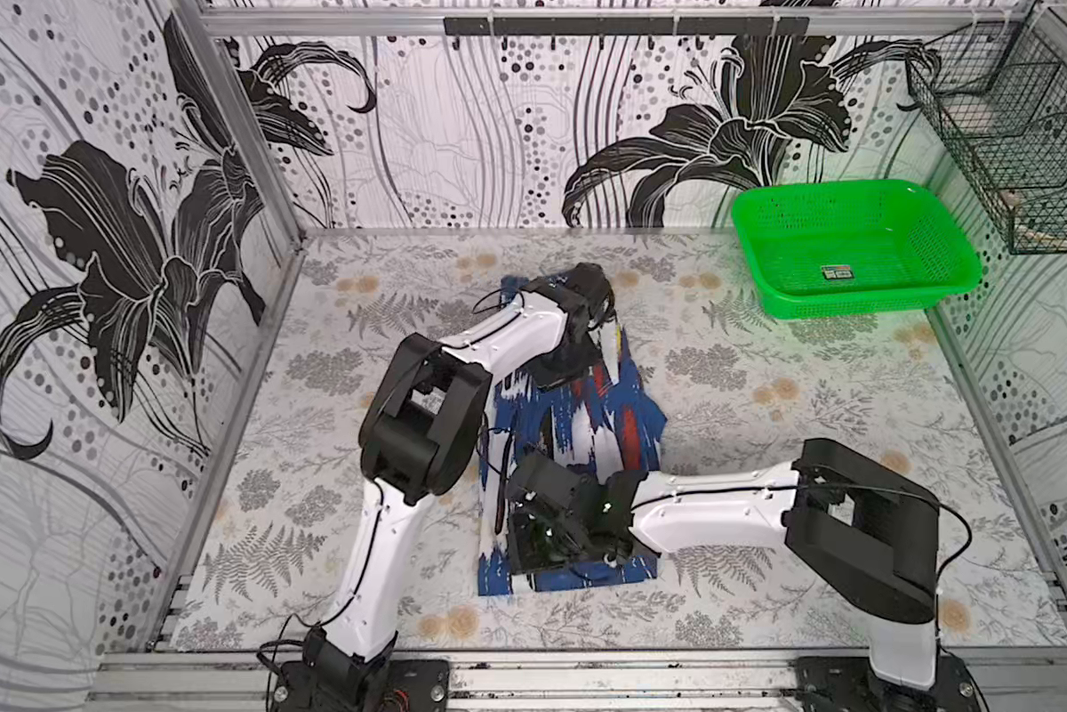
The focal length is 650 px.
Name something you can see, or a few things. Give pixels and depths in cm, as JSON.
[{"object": "green plastic basket", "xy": [806, 255], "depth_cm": 118.5}]
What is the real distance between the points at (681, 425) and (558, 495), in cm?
35.3
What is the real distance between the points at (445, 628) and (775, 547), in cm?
47.2
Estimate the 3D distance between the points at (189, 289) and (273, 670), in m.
0.528
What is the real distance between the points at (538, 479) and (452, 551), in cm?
26.5
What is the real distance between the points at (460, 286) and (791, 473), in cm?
75.3
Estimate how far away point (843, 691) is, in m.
0.753
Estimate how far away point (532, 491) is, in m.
0.670
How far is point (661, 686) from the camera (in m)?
0.764
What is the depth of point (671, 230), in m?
1.279
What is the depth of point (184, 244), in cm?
93.6
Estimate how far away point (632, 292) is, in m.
1.148
